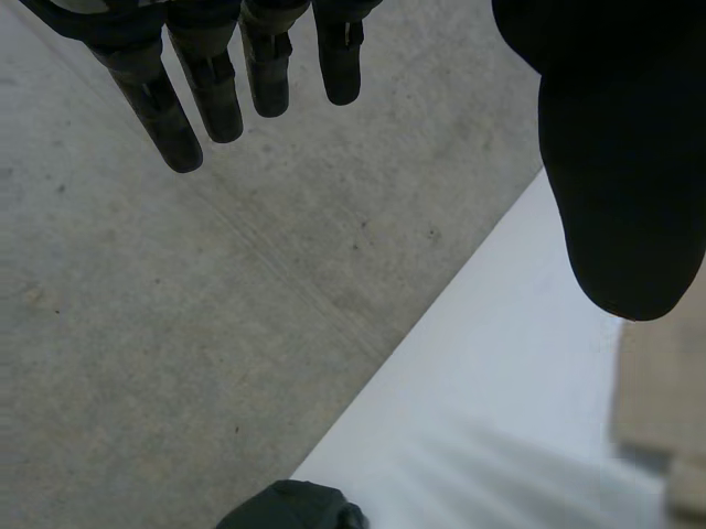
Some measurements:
Distance, point [608, 432] to the beige trousers seen at [662, 409]? A rough figure will do. The Euclidean distance from point [608, 432] to the beige trousers seen at [662, 409] measures 3 cm.
Which is at less depth: the beige trousers seen at [662, 409] or point [320, 422]? Looking at the beige trousers seen at [662, 409] and point [320, 422], the camera sits closer to the beige trousers seen at [662, 409].
For this image, determine the depth of point [468, 263]. A rough figure will do. The z-distance from the camera to point [468, 263] is 71 cm.
What's the camera depth reading for point [34, 227]? A rough figure will do. The camera's distance to point [34, 227] comes out to 55 cm.
What's the depth of point [355, 115] in this frame? A rough figure will do. In this image, the depth of point [355, 115] is roughly 70 cm.
distance camera point [117, 270]
A rough figure will do. The estimated depth of point [117, 270] from the camera is 57 cm.
How far into the scene is point [273, 305], counting from the camera? A rough figure will do. The camera's distance to point [273, 305] comes out to 63 cm.
